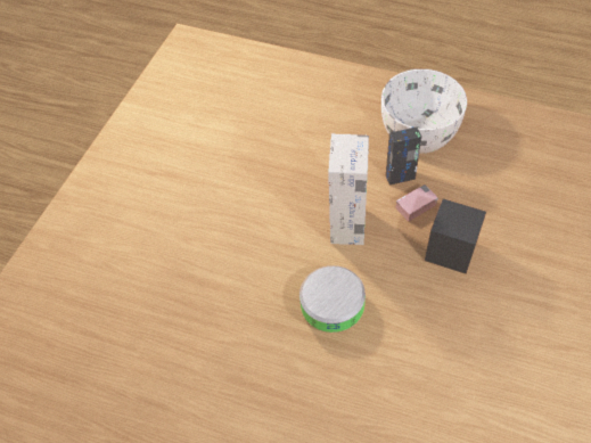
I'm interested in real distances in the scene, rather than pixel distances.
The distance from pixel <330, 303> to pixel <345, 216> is 11.9 centimetres.
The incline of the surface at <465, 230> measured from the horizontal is 0 degrees.
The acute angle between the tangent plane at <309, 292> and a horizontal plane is 1 degree.
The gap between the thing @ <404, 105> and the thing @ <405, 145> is 2.0 centimetres.
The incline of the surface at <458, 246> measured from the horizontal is 90 degrees.
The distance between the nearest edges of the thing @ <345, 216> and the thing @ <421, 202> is 4.5 centimetres.
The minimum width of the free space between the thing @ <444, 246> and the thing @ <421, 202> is 3.4 centimetres.
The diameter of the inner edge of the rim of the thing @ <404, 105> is 12.4 centimetres.
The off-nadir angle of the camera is 36 degrees.
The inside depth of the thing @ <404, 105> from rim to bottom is 6.5 centimetres.
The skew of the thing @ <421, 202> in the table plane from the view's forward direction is 62 degrees.
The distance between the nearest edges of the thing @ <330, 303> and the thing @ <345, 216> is 5.5 centimetres.
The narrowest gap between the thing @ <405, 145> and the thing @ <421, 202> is 2.6 centimetres.
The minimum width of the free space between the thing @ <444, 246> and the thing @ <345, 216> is 8.8 centimetres.
